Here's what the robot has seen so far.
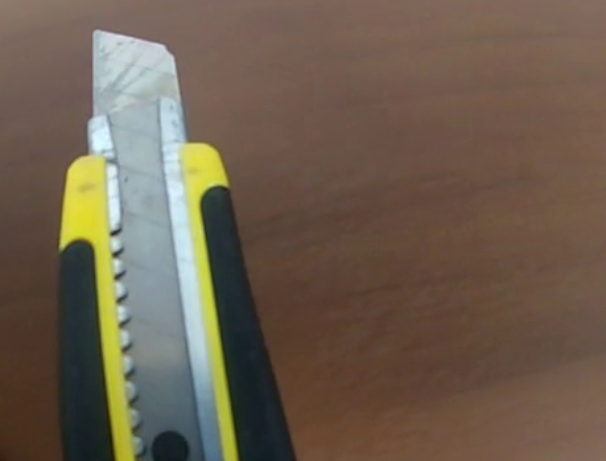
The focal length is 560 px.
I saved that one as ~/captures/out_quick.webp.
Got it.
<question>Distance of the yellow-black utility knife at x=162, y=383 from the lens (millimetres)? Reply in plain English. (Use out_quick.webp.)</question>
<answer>The depth of the yellow-black utility knife at x=162, y=383 is 76 mm.</answer>
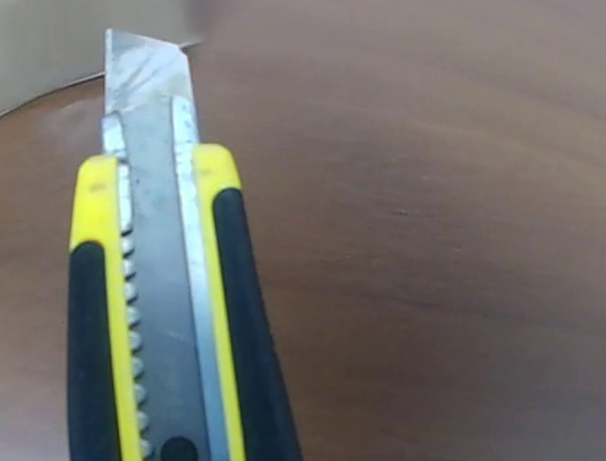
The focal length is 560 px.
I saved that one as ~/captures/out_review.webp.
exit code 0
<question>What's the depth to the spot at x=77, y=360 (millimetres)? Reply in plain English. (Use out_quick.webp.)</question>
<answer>The camera sees the spot at x=77, y=360 at a depth of 74 mm.</answer>
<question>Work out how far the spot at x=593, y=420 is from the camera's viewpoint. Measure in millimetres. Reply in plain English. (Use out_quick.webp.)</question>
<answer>Along the camera's viewing axis, the spot at x=593, y=420 is 206 mm out.</answer>
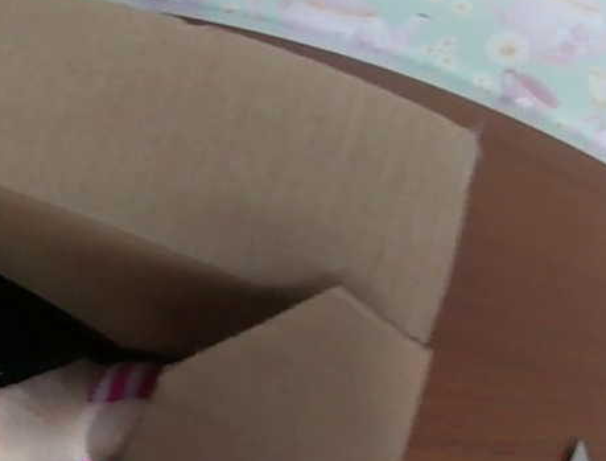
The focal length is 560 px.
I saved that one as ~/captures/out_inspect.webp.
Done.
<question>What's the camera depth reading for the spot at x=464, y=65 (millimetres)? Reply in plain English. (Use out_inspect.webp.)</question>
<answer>The depth at the spot at x=464, y=65 is 456 mm.</answer>
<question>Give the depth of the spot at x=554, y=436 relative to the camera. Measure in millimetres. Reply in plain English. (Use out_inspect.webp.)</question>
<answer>The range from the camera to the spot at x=554, y=436 is 328 mm.</answer>
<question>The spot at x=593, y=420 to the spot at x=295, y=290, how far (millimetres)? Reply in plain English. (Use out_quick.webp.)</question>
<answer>In the real scene, the spot at x=593, y=420 and the spot at x=295, y=290 are separated by 145 mm, point to point.</answer>
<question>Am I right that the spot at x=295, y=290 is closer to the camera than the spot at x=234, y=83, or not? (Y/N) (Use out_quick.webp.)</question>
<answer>Y</answer>
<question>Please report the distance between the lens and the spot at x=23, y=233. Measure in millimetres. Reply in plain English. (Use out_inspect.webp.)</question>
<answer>The distance from the camera to the spot at x=23, y=233 is 152 mm.</answer>
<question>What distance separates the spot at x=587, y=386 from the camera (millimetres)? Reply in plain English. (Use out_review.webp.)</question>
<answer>Seen from the camera, the spot at x=587, y=386 lies at a depth of 236 mm.</answer>
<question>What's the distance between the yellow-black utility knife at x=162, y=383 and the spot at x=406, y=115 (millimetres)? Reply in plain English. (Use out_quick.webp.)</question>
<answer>The segment joining the yellow-black utility knife at x=162, y=383 and the spot at x=406, y=115 has a length of 203 mm.</answer>
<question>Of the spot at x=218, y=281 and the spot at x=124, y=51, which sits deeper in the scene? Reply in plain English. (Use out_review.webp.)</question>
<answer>Of the spot at x=218, y=281 and the spot at x=124, y=51, the one with the larger depth is the spot at x=124, y=51.</answer>
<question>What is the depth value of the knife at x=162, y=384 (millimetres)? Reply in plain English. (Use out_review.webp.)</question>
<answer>The depth of the knife at x=162, y=384 is 72 mm.</answer>
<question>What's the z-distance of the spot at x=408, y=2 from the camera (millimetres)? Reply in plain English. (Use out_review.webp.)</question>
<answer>The spot at x=408, y=2 has a depth from the camera of 289 mm.</answer>
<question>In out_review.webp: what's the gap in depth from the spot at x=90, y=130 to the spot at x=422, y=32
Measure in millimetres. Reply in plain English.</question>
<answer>The range offset of the spot at x=422, y=32 beyond the spot at x=90, y=130 is 44 mm.</answer>
